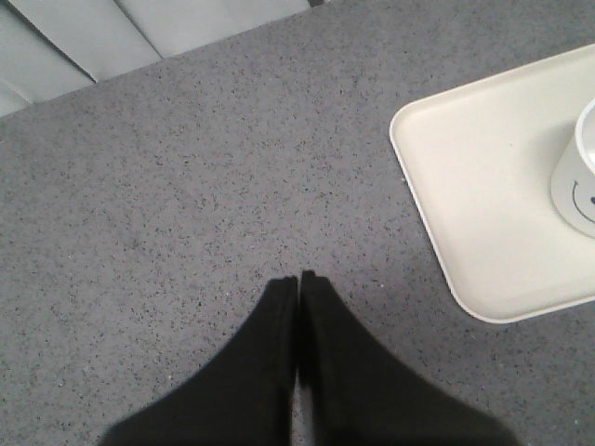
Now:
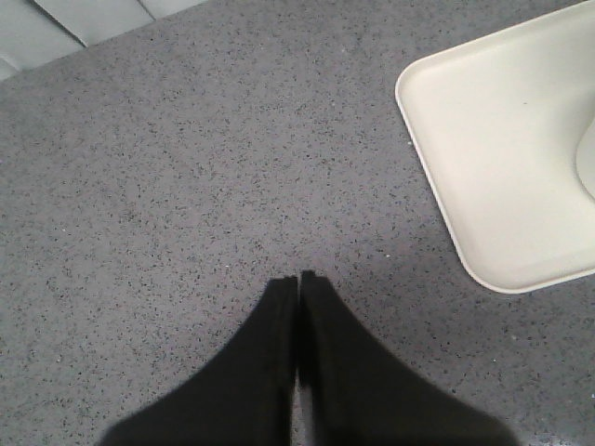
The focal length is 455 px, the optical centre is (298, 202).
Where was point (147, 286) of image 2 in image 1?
[149, 312]
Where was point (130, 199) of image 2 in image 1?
[135, 228]
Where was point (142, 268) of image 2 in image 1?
[145, 294]
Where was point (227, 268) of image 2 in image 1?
[227, 295]
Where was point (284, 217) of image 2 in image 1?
[284, 248]
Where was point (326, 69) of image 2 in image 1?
[325, 108]
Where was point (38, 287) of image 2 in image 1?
[43, 312]
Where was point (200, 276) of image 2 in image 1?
[201, 303]
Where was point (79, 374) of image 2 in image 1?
[80, 398]
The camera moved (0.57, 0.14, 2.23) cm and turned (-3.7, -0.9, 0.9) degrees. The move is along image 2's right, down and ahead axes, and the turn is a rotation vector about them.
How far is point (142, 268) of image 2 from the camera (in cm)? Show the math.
In image 1: (145, 294)
Lens distortion: small
With the camera's turn undone = (145, 294) rotated by (3.7, 0.9, -0.9) degrees = (156, 266)
Shift in x = 156 - 142 = 14 px
Pixels from centre = 156 - 298 = -142 px
Depth = (focal length × move right - pixels from centre × move ahead) / shift = (455 × 0.57 - (-142) × 2.23) / 14 = (259.35 - (-316.66)) / 14 = 576.01 / 14 = 41.1 cm
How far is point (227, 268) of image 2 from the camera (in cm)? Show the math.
In image 1: (227, 295)
Lens distortion: small
With the camera's turn undone = (227, 295) rotated by (3.7, 0.9, -0.9) degrees = (236, 266)
Shift in x = 236 - 227 = 9 px, too small to triangulate
Depth ≈ 40.1 cm
